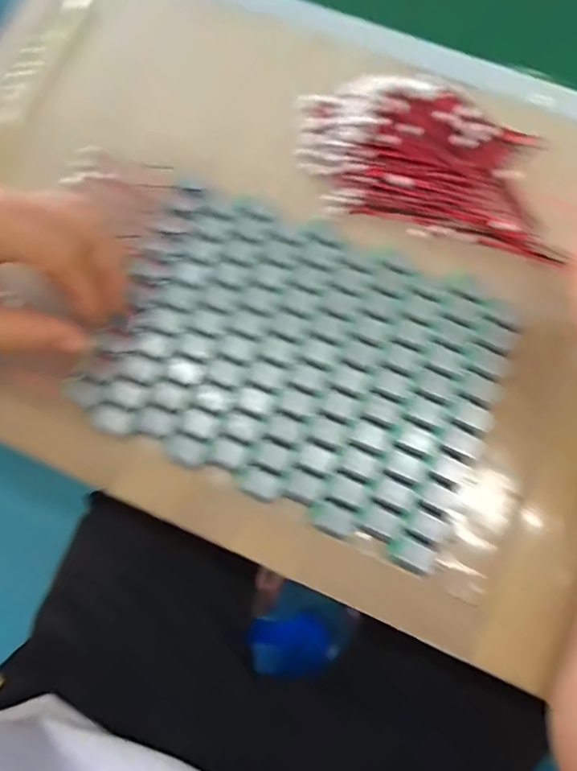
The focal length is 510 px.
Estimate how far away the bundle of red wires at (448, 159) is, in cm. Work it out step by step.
Edges: (301, 99), (566, 260)
Physical span ~ 23.7 cm
Apparent span = sqrt((566 - 301)**2 + (260 - 99)**2) = 310 px
Depth = focal length * physical span / apparent span = 510 * 23.7 / 310 = 39.0 cm
